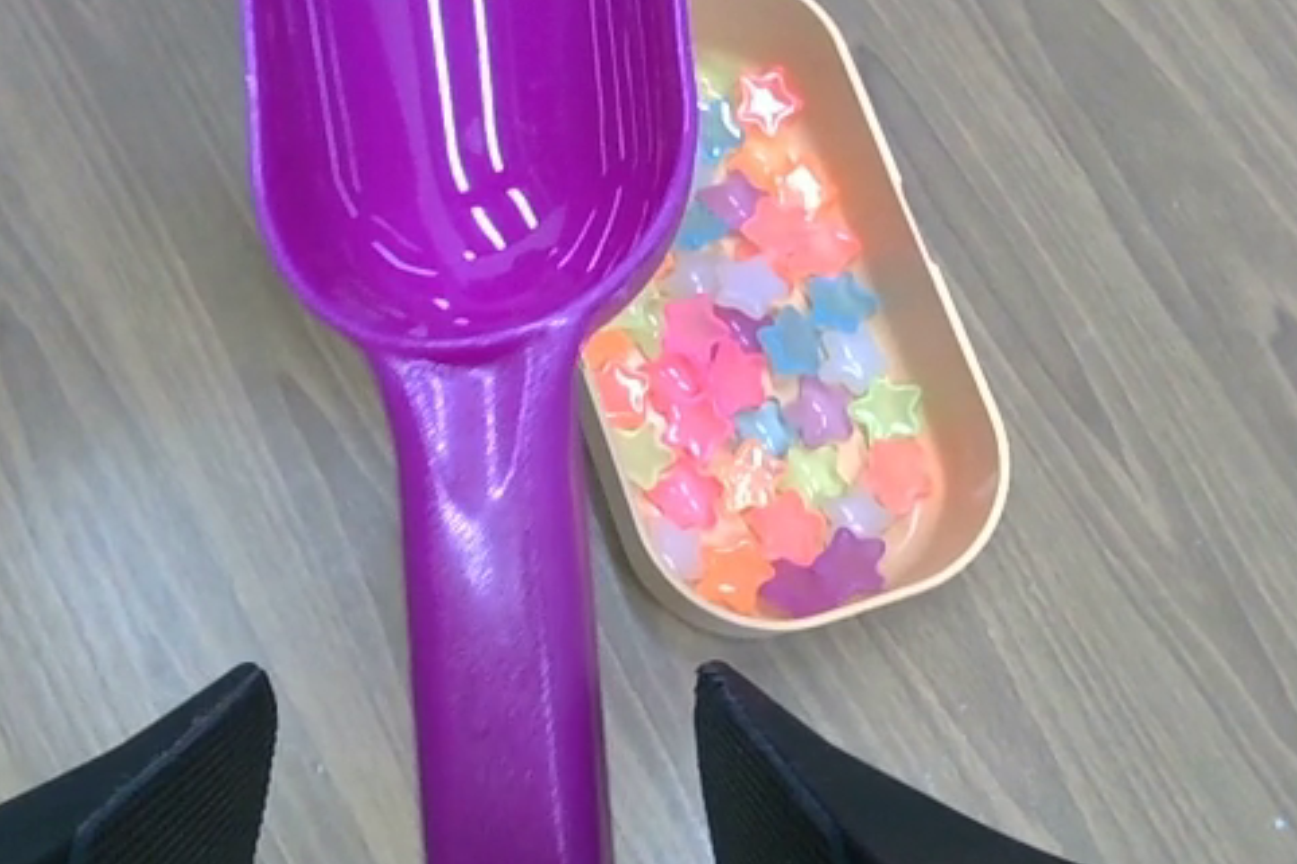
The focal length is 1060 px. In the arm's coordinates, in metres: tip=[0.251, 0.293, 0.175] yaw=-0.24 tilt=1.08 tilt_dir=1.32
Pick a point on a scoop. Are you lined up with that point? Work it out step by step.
Scoop: pixel (469, 63)
Going straight down, the gripper lands at: (478, 686)
Gap right in the image ≈ 0.000 m
Gap up in the image ≈ 0.083 m
Image right, in the arm's axes = (cos(yaw), sin(yaw)) = (cos(-0.24), sin(-0.24)) = (0.971, -0.238)
Image up, in the arm's axes = (-sin(yaw), cos(yaw)) = (0.238, 0.971)
Move = gap right * image right + gap up * image up = 0.000 * (0.971, -0.238) + 0.083 * (0.238, 0.971) = (0.020, 0.081) m
New position = tip + move = (0.251, 0.293) + (0.020, 0.081) = (0.271, 0.374) m
Distance to move = sqrt(0.020^2 + 0.081^2) = 0.083 m
Lined up (within 0.02 m)? 0.083 >= 0.02, so no
